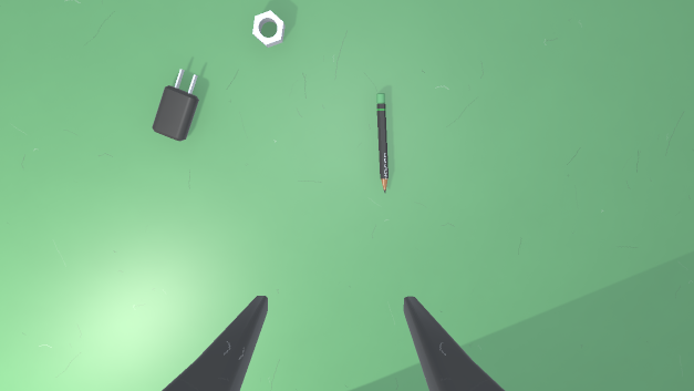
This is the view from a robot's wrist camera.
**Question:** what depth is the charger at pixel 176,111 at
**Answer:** 343 millimeters

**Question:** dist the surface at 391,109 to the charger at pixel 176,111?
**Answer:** 201 millimeters

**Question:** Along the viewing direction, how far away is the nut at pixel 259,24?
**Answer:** 338 millimeters

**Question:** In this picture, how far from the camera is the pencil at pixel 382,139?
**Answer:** 366 millimeters

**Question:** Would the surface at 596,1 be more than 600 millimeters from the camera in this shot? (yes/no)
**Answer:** no

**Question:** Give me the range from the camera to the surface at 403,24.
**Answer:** 354 millimeters

